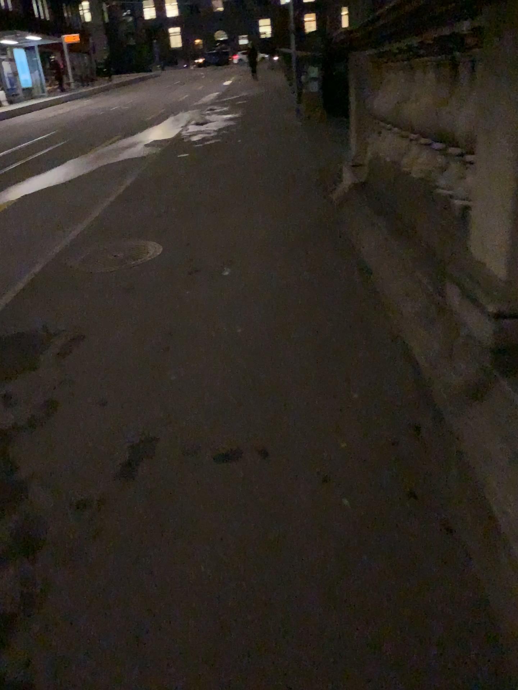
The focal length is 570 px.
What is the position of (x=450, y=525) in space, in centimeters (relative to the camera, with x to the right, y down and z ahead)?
(57, 56, 169)

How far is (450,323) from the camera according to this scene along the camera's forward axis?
1.93m

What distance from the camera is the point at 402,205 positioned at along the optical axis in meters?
3.16

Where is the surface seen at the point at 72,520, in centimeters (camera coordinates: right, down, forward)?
(-62, 61, 191)

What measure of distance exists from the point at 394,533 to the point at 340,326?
1.43 m

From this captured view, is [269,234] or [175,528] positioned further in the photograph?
[269,234]

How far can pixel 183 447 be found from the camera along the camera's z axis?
2184 mm

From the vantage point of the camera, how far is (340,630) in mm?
1424

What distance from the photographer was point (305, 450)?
2.08 meters

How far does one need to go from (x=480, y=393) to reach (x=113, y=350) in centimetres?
198

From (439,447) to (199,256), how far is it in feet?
9.26

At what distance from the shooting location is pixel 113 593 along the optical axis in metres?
1.62

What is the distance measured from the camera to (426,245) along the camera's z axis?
2.51 meters

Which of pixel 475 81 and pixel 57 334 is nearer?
pixel 475 81

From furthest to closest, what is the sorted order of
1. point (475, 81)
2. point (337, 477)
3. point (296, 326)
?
1. point (296, 326)
2. point (337, 477)
3. point (475, 81)

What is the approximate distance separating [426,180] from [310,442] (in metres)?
1.43

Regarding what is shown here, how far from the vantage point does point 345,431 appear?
215 centimetres

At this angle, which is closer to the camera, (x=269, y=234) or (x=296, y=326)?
(x=296, y=326)

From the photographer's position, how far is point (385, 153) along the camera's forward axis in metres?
3.61

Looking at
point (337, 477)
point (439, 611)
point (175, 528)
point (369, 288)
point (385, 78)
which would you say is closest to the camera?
point (439, 611)

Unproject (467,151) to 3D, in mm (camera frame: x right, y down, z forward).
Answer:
(818, -731, 2240)

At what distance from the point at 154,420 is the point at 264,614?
41.8 inches

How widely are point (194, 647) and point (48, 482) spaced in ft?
3.09
